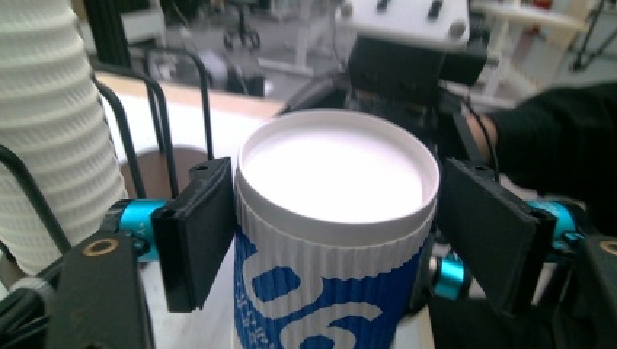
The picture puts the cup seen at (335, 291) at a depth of 78mm.
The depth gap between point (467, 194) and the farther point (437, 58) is 49mm.
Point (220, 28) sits 3632mm from the camera.
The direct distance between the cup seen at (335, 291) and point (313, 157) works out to 38mm.
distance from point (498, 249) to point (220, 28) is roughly 4086mm
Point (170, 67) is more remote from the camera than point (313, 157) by 2136mm.
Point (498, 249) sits 74mm from the camera.
